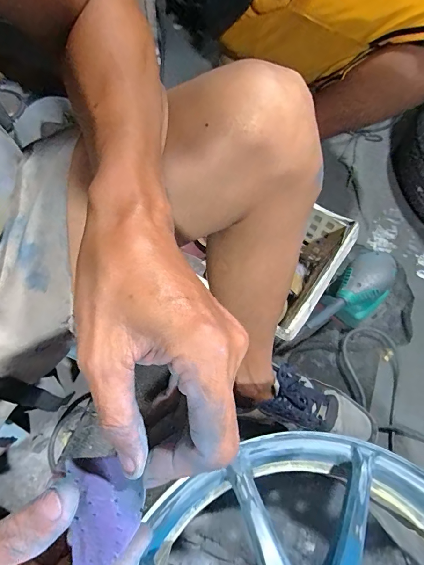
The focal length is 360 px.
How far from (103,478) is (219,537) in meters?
0.419

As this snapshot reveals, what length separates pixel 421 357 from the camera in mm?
658

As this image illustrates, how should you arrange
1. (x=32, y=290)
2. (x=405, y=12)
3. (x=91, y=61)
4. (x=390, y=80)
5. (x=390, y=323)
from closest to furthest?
(x=91, y=61), (x=32, y=290), (x=405, y=12), (x=390, y=80), (x=390, y=323)

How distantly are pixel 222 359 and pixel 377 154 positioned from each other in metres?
0.880

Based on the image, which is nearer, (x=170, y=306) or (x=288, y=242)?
(x=170, y=306)

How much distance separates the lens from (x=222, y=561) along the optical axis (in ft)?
1.688

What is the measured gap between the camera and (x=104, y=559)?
0.157 metres

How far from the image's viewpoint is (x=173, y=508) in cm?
37.6

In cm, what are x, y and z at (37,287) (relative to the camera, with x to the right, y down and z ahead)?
(-16.5, 0.5, 34.2)

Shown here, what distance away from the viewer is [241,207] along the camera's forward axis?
0.985 ft

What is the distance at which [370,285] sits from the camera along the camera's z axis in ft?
1.905

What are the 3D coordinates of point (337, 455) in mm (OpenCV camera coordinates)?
(139, 191, 399)

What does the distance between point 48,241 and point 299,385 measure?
40.0cm

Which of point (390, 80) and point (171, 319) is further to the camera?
point (390, 80)

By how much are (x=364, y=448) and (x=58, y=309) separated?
1.164 feet

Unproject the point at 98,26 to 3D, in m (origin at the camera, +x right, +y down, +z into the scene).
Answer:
(-0.080, -0.180, 0.254)

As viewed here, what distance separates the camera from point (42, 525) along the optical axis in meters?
0.163

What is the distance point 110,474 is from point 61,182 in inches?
9.46

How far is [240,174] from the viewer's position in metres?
0.271

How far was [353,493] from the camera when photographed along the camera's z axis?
37.1 cm

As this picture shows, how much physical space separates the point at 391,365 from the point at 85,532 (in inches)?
24.32

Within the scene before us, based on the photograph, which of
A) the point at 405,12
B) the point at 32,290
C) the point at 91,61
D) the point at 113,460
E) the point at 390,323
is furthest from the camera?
the point at 390,323

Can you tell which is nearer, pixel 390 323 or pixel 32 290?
pixel 32 290
